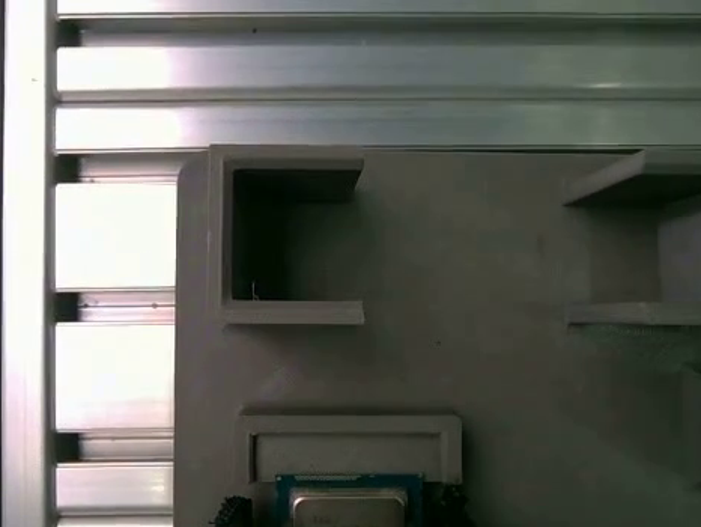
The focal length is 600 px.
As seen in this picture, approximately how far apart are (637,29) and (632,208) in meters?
0.06

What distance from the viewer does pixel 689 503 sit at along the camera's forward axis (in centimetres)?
17.0

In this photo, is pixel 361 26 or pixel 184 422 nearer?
pixel 184 422

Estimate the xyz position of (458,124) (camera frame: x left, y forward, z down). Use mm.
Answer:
(-31, 179, -41)

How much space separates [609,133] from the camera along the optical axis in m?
0.18

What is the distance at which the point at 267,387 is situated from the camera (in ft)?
0.53

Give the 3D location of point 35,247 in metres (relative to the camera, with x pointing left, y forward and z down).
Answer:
(0.091, 0.165, -0.005)

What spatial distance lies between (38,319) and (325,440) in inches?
3.49

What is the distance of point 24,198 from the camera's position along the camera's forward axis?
166 mm

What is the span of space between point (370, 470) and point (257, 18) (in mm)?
132

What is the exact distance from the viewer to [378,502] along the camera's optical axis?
5.78 inches

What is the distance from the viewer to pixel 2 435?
161 mm

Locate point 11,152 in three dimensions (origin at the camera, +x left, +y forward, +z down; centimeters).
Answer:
(9.8, 16.7, -3.2)

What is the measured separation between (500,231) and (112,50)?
0.12m

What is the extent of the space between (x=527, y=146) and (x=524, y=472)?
9.3 cm

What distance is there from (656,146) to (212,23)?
0.449 ft

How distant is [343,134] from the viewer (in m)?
0.18

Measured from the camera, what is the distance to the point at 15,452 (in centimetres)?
16.1

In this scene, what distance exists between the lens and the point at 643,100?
18.5 centimetres
